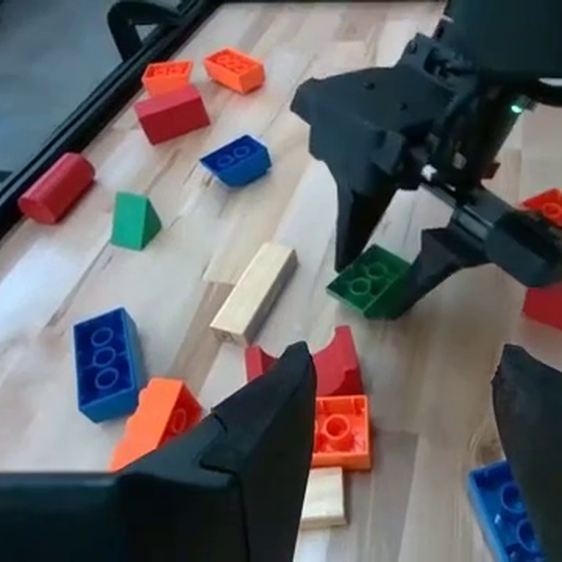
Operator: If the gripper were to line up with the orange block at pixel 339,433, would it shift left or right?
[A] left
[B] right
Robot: [A]
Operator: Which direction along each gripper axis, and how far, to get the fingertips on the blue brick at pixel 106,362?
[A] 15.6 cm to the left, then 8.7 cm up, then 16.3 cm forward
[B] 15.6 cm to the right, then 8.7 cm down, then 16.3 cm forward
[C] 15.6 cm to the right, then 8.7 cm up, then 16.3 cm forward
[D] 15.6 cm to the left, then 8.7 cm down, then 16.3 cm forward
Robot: [D]
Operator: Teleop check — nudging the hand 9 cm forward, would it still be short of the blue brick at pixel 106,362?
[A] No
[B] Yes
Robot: [B]
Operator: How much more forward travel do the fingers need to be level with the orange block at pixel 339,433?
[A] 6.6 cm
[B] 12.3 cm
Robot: [B]
